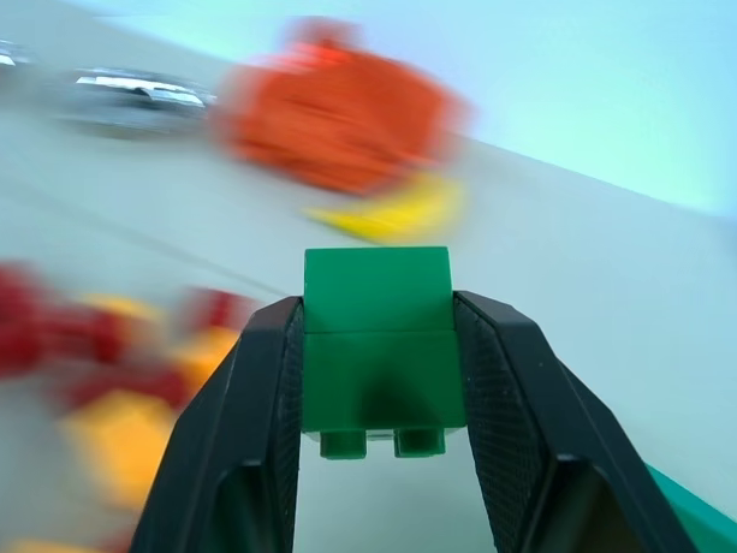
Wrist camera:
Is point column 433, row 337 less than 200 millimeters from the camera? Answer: yes
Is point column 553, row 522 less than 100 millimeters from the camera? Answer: yes
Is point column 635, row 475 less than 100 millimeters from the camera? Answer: yes
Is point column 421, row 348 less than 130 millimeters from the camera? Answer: yes
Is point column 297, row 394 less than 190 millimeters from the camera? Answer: yes
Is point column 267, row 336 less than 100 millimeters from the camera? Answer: yes
